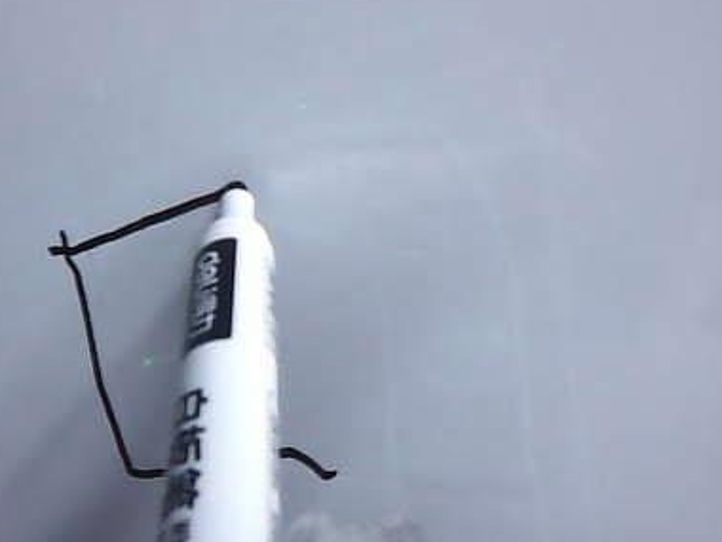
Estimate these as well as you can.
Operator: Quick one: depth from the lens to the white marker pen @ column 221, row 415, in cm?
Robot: 11.1
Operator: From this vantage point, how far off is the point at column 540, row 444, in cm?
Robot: 18.1
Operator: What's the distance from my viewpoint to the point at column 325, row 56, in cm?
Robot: 16.7
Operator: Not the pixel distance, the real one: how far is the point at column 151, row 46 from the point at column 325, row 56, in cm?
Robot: 3.5
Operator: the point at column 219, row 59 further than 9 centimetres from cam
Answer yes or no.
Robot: Yes.
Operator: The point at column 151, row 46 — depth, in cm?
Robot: 16.9
